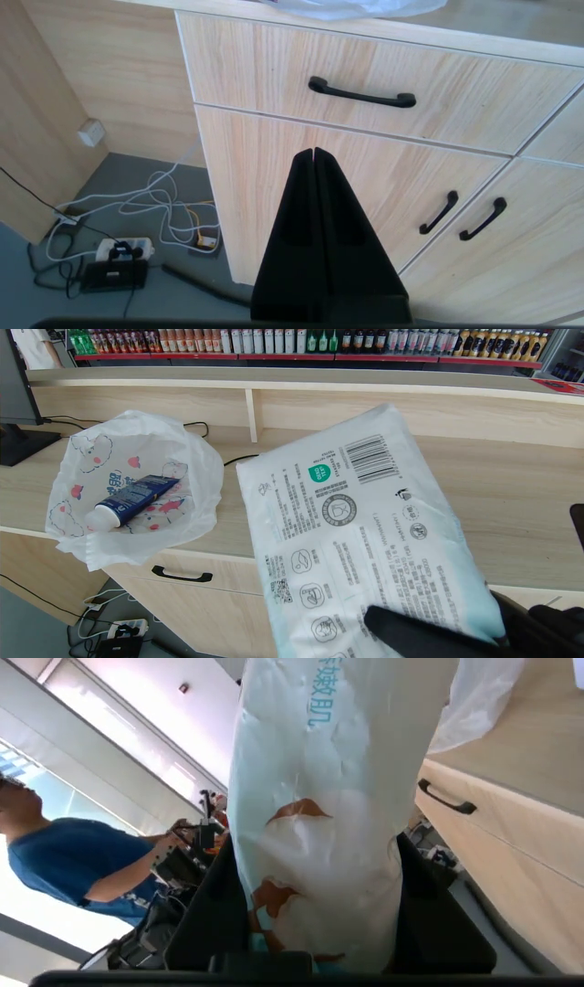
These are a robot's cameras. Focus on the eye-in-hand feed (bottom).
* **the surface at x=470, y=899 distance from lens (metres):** 1.242
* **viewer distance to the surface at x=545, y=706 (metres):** 0.334
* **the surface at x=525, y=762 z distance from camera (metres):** 0.309
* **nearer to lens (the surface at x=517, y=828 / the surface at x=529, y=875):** surface at x=517, y=828
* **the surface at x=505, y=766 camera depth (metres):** 0.325
